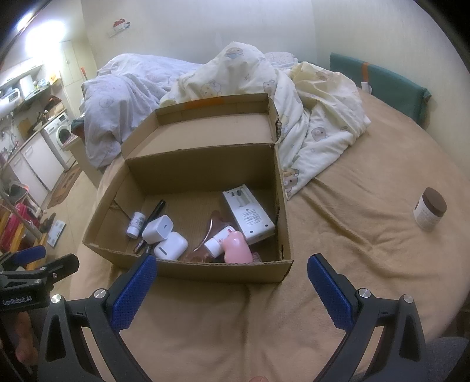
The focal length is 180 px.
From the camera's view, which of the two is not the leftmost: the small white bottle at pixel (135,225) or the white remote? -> the white remote
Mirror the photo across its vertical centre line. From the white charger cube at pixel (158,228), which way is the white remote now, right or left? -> left
